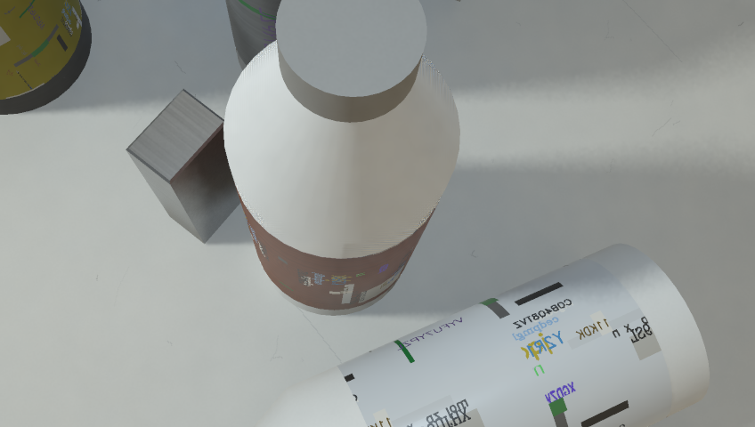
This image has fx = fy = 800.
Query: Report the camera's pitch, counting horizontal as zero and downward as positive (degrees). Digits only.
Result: 74
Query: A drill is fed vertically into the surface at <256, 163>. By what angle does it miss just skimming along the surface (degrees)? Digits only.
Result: 27
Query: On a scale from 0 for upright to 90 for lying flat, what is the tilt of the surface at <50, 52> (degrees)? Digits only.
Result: 0
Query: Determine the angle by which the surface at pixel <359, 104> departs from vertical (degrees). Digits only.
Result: 0
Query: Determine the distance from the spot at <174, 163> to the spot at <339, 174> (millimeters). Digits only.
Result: 85
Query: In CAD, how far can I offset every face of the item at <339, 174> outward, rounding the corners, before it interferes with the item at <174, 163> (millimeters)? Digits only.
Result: 9
